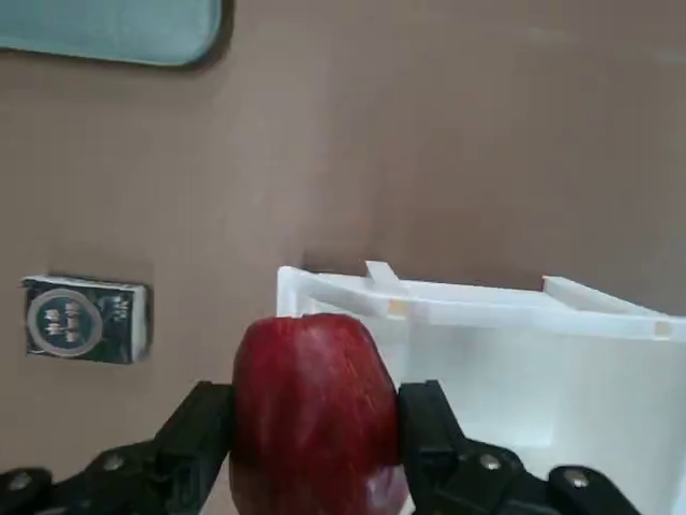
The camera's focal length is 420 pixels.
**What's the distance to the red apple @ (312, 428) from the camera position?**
11.7 cm.

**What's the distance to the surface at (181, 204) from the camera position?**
29.4 cm.

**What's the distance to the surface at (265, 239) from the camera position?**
30.0 cm.

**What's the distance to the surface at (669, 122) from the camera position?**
29.7 cm.

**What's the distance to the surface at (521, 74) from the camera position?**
28.9 cm.

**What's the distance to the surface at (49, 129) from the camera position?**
28.4 cm.

